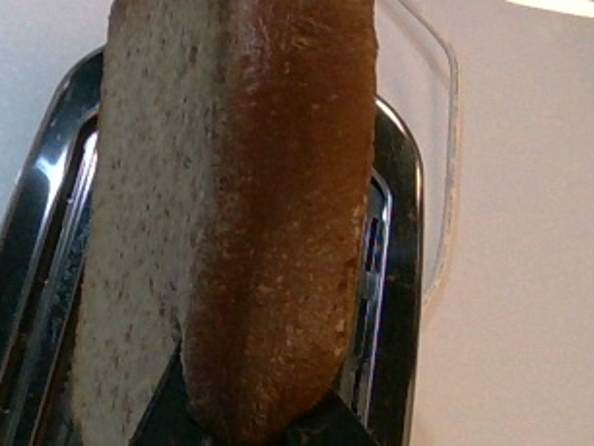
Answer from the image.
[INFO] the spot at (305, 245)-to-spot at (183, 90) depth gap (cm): 2.7
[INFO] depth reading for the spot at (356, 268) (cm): 8.5
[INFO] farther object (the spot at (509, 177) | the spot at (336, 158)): spot at (509, 177)
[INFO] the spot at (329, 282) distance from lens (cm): 8.3
